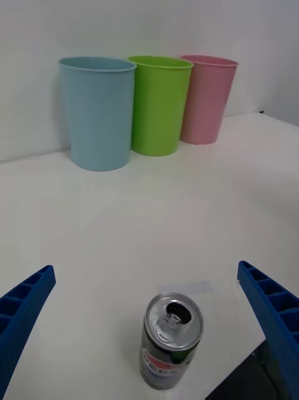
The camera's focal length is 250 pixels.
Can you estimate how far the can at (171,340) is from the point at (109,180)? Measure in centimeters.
41.8 cm

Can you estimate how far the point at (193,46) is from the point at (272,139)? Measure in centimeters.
40.4 cm

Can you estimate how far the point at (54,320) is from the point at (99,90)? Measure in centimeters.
40.9 cm

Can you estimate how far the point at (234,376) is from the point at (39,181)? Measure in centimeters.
50.2 cm

